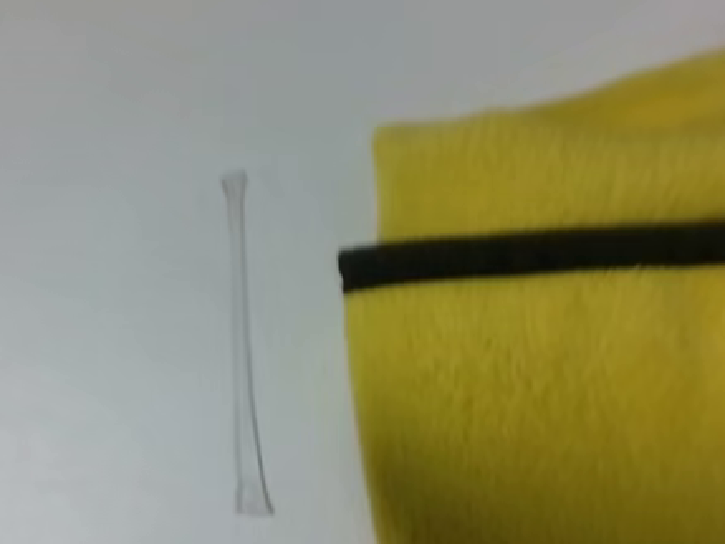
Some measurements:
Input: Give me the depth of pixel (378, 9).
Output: About 10.7 inches.
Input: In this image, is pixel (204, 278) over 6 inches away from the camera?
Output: Yes.
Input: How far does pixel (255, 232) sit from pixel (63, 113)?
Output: roughly 2.5 inches
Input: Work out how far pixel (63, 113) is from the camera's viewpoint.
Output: Roughly 10.7 inches.
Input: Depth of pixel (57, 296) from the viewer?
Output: Roughly 10.3 inches.
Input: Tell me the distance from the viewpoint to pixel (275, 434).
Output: Estimated at 9.9 inches.
